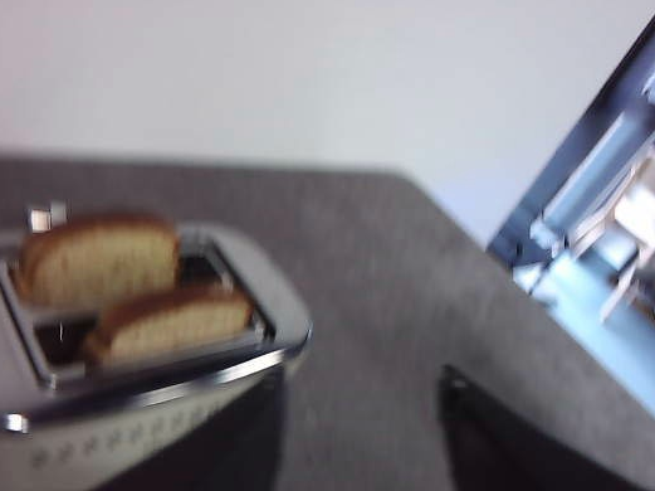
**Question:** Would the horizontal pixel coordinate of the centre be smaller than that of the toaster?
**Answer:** no

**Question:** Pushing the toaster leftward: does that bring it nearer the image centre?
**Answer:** no

